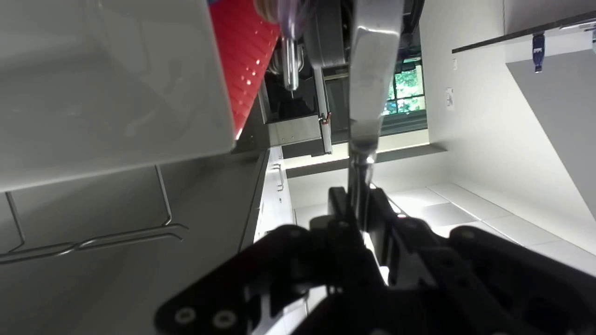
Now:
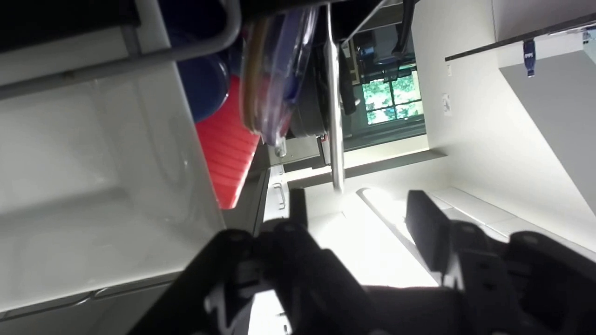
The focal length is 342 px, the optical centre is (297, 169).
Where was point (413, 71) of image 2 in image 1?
[418, 66]
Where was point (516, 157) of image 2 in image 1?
[517, 155]
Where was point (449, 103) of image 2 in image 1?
[452, 98]
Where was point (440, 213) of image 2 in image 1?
moved
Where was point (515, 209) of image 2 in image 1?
[513, 206]
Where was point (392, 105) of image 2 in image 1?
[394, 99]
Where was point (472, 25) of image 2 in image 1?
[481, 18]
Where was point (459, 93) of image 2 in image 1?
[463, 88]
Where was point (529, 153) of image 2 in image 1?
[530, 151]
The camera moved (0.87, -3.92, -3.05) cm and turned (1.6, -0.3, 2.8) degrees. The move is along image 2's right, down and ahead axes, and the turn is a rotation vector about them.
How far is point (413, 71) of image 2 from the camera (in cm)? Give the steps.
In image 1: (418, 66)
Lens distortion: small
Without the rotation = (418, 66) rotated by (-1.6, 0.3, -2.8) degrees = (414, 70)
Parallax in x = 414 - 413 = 1 px, too small to triangulate
Estimated depth ≈ 503.4 cm
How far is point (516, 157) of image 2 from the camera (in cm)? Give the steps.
In image 1: (517, 155)
Lens distortion: small
Without the rotation = (517, 155) rotated by (-1.6, 0.3, -2.8) degrees = (519, 154)
Parallax in x = 519 - 516 = 3 px, too small to triangulate
Estimated depth ≈ 344.2 cm
